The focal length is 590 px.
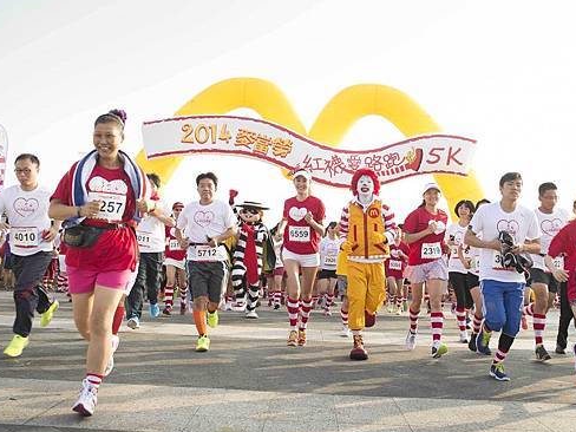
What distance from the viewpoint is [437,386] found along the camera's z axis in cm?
552

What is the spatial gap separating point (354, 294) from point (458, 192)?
1240cm

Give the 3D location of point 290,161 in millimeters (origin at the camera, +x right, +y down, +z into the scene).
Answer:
(95, -1733, 18716)

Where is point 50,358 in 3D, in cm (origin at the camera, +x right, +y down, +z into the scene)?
(-247, 148, 625)

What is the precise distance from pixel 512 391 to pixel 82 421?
3.77m

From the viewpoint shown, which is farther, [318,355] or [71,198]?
[318,355]

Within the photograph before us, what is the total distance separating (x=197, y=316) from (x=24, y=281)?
1998 millimetres

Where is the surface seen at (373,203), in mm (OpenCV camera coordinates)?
(1085, -158, 7500)

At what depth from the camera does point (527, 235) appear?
6273mm

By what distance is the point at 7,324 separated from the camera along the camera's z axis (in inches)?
362

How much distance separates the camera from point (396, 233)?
7.73 m

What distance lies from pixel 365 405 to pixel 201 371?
72.7 inches

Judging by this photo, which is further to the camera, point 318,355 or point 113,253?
point 318,355

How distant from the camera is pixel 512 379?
6071 millimetres

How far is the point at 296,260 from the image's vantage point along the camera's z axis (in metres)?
8.24

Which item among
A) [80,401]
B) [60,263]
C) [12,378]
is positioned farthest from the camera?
[60,263]

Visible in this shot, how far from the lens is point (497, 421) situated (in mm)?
4335

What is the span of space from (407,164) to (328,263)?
5544 mm

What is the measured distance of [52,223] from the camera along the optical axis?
6.76 meters

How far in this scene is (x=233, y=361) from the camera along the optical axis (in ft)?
21.2

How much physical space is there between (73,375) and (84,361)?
0.77 metres

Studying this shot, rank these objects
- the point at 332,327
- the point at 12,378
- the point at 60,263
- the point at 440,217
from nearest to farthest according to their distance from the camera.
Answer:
the point at 12,378, the point at 440,217, the point at 332,327, the point at 60,263

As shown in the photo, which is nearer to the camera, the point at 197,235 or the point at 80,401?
the point at 80,401
